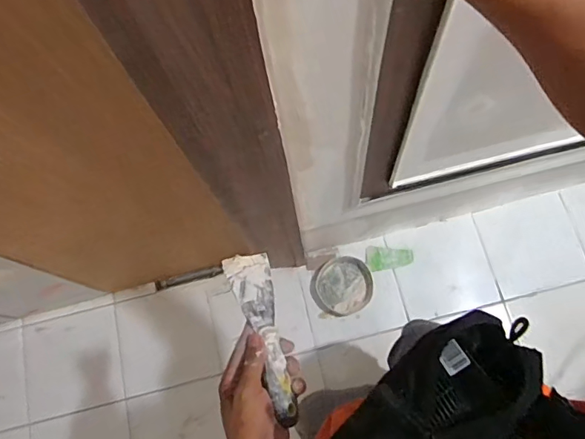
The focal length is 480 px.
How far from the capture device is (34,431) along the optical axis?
61.87 inches

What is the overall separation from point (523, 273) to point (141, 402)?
4.232ft

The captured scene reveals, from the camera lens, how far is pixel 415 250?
1590 mm

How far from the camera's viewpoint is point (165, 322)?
5.296ft

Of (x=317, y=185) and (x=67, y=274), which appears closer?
(x=317, y=185)

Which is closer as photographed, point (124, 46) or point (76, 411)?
point (124, 46)

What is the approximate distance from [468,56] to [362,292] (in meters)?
0.96

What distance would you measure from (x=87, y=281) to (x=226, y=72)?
106.7 centimetres

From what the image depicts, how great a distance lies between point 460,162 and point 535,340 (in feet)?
2.55

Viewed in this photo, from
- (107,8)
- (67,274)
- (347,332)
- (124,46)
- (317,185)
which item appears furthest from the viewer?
(347,332)

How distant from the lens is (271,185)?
0.90 metres

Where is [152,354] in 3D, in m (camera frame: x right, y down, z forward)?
(-0.461, 0.444, 1.595)

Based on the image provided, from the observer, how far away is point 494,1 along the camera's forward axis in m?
0.34

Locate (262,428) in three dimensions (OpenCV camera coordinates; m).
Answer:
(-0.030, 0.211, 0.485)

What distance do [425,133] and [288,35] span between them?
46.8 centimetres

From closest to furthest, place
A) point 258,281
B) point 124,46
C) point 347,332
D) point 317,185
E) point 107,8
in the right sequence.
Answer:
1. point 107,8
2. point 124,46
3. point 258,281
4. point 317,185
5. point 347,332

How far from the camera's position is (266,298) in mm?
571

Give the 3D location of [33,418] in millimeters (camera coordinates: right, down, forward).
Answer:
(-843, 650, 1589)

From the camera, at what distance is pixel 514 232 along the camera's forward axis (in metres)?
1.52

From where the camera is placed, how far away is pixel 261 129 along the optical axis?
68.4 cm

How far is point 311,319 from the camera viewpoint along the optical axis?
153.9 centimetres

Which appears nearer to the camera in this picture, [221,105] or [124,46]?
[124,46]

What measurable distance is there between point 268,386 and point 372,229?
117.8cm
